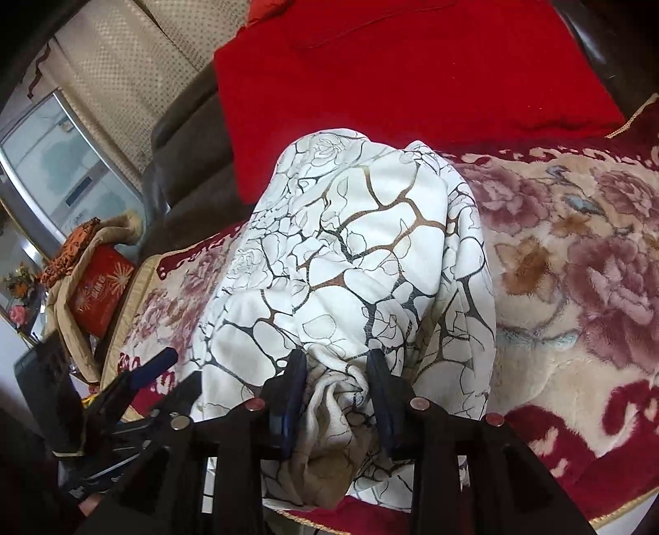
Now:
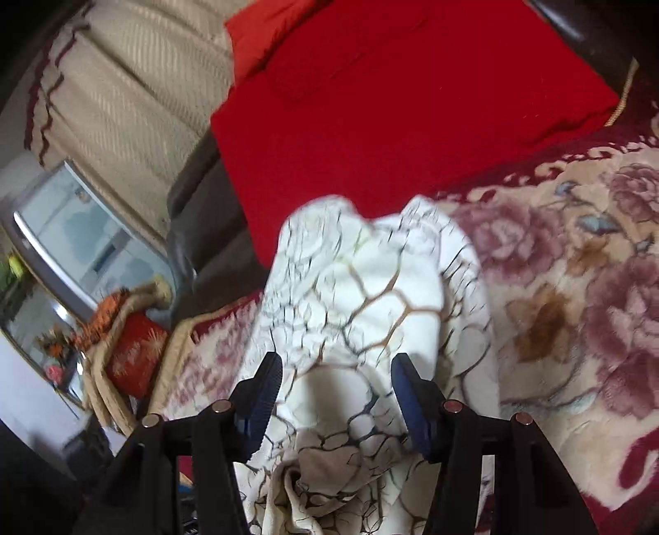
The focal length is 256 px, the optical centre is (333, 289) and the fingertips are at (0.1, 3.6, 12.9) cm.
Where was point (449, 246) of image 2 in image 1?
[449, 179]
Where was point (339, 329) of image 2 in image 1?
[335, 237]
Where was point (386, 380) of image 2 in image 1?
[387, 283]
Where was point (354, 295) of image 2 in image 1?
[367, 201]
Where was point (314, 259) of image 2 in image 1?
[322, 177]
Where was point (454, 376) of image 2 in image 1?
[457, 280]
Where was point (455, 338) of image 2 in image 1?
[451, 253]
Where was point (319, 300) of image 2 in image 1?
[327, 207]
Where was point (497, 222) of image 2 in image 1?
[489, 182]
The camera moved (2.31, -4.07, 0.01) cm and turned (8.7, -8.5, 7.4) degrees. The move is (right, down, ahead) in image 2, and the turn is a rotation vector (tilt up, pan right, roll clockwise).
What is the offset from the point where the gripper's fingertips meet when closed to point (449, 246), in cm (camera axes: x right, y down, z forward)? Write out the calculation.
Same point in image 1: (449, 179)
Lens distortion: too large to triangulate
Estimated depth ≈ 18.0 cm
Right of the camera ≈ 8.9 cm
Down from the camera ≈ -3.3 cm
Offset = (right, down, depth) − fingertips = (8.9, -3.3, 18.0) − (0.1, 3.6, 12.9) = (8.8, -6.9, 5.1) cm
Is that point where the fingertips would close? no
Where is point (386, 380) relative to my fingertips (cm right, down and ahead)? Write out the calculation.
Same point in image 1: (387, 283)
Lens distortion: too large to triangulate
Estimated depth ≈ 12.7 cm
Right of the camera ≈ 2.8 cm
Down from the camera ≈ 4.8 cm
Offset = (right, down, depth) − fingertips = (2.8, 4.8, 12.7) − (0.1, 3.6, 12.9) = (2.7, 1.2, -0.2) cm
Is that point where the fingertips would close? maybe
